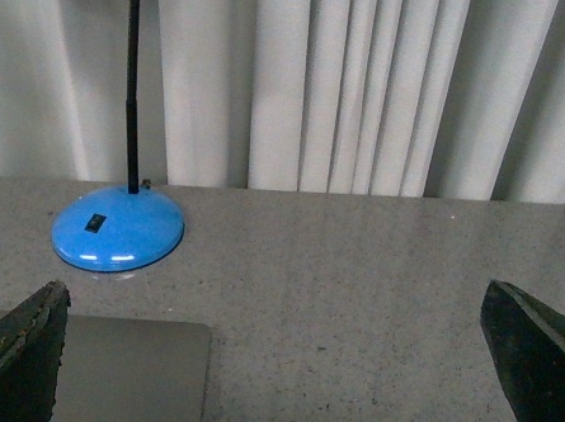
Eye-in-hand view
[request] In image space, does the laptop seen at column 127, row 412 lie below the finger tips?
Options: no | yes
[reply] yes
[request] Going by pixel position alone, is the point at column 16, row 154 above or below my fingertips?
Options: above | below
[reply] above
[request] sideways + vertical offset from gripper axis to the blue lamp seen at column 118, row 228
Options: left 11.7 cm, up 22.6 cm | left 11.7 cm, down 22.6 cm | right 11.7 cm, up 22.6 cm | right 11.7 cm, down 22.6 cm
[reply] left 11.7 cm, down 22.6 cm
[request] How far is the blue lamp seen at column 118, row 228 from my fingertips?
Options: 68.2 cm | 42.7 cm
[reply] 42.7 cm
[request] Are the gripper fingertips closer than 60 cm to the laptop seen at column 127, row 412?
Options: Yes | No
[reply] Yes
